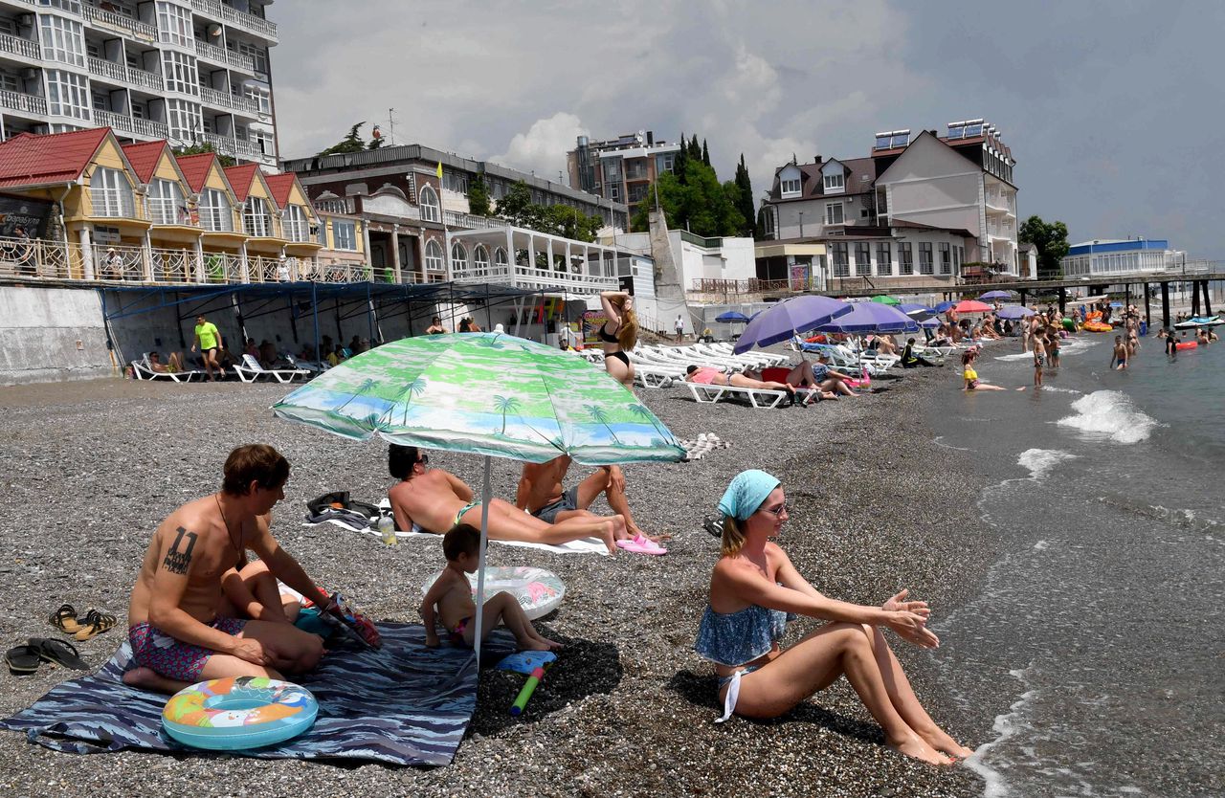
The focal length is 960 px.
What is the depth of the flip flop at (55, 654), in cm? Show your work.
Opposite edges: (28, 642), (88, 664)
Real span ≈ 33.6 cm
Apparent span = √((88 − 28)² + (664 − 642)²) = 64 px
Depth = focal length × real span ÷ apparent span = 960 × 33.6 ÷ 64 = 504.0 cm
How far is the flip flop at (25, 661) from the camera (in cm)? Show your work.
Opposite edges: (5, 659), (42, 659)
Real span ≈ 18.8 cm
Apparent span = 42 − 5 = 37 px
Depth = focal length × real span ÷ apparent span = 960 × 18.8 ÷ 37 = 487.8 cm
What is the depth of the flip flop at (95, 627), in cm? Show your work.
Opposite edges: (73, 637), (116, 618)
Real span ≈ 26.9 cm
Apparent span = √((116 − 73)² + (637 − 618)²) = 47 px
Depth = focal length × real span ÷ apparent span = 960 × 26.9 ÷ 47 = 549.4 cm
